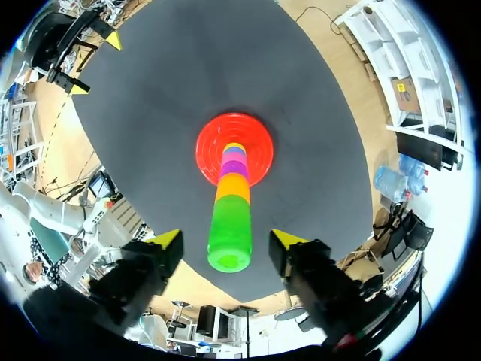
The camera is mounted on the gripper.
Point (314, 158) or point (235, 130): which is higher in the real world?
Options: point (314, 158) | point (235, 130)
point (235, 130)

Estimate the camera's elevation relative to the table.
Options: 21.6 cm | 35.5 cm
35.5 cm

